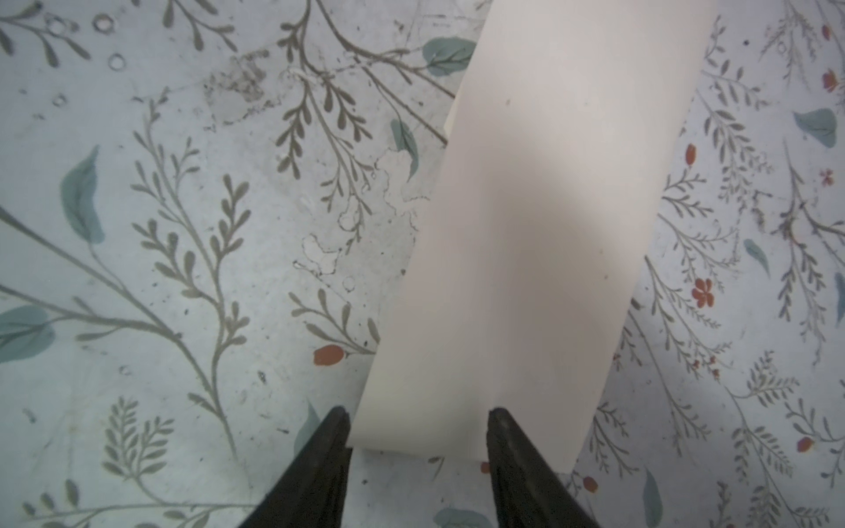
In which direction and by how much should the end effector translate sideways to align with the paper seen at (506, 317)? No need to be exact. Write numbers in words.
right thirty-three millimetres
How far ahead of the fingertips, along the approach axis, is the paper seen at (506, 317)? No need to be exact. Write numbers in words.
twenty-six millimetres
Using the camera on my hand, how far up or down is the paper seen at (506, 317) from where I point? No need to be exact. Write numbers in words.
up twenty millimetres
